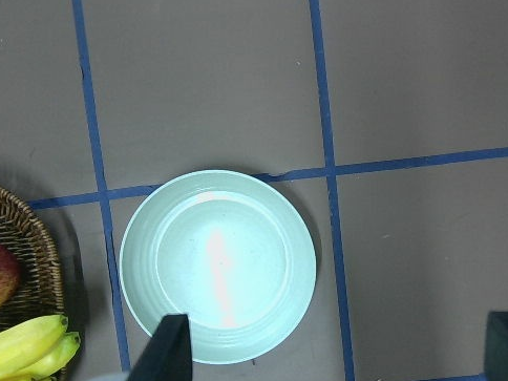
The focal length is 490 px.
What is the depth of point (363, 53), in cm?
49.3
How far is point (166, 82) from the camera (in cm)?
49.9
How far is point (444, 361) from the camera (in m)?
0.522
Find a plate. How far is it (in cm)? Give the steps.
Location: (217, 250)
Opposite edges: (132, 216), (303, 314)
Apparent size = √((303 - 132)² + (314 - 216)²) = 197 px
Actual size ≈ 19.8 cm
Distance = focal length × actual size / apparent size = 490 × 19.8 / 197 = 49.2 cm
